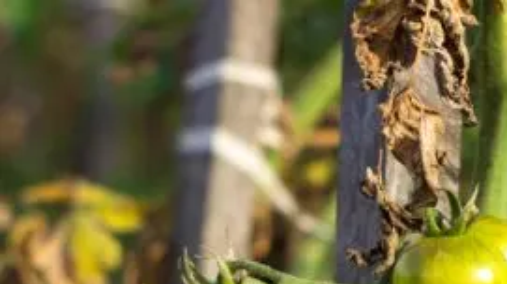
Prompt: Judging by depth only, is the unripe tomato fruit @ (466, 283) nearer to the viewer than the white plastic tie @ (231, 75)?
Response: yes

Prompt: What's the distance to the spot at pixel (393, 23) from the camera position? In metres, please.
Response: 1.05

Prompt: Estimate depth: the spot at pixel (275, 139). In metres, please.
Response: 1.73

Prompt: What depth does the camera see the spot at pixel (242, 92) at? In metres, please.
Response: 1.69

